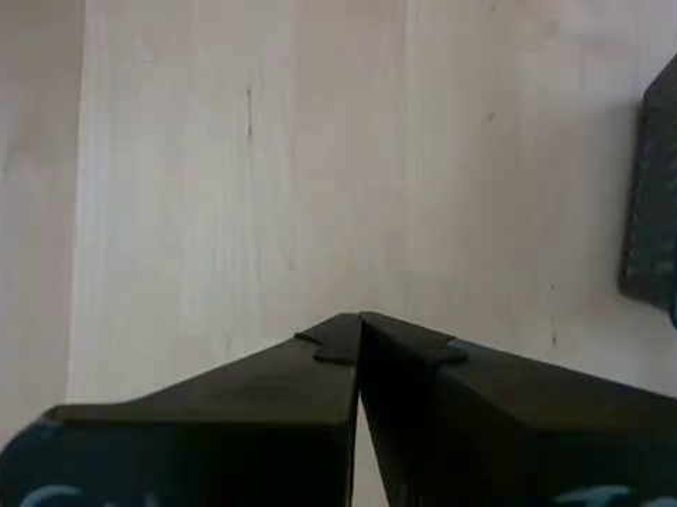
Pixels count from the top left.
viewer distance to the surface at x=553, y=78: 8 in
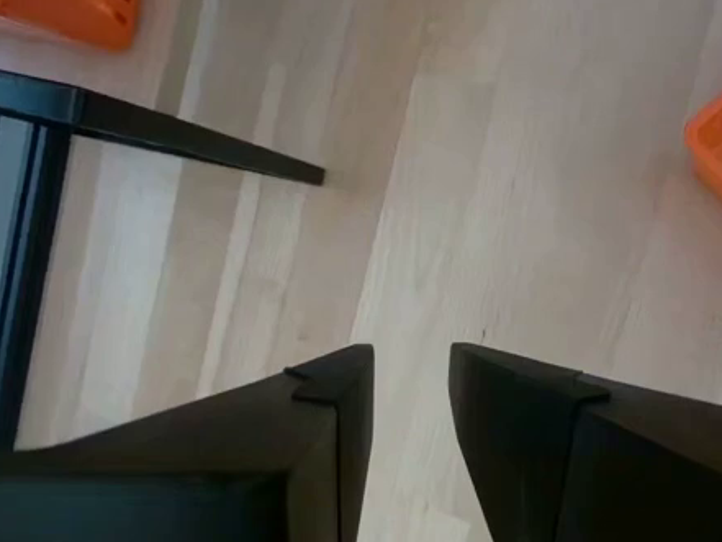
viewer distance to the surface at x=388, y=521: 12 in
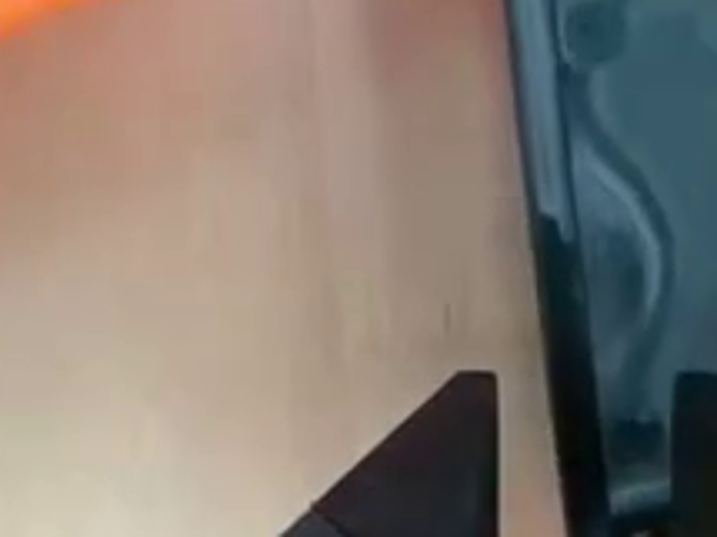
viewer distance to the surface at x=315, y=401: 6 in
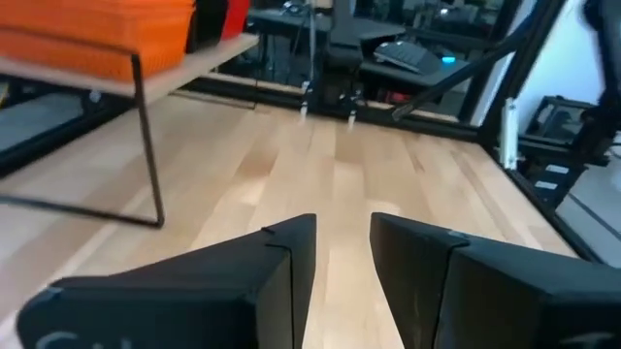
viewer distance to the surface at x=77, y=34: 10 in
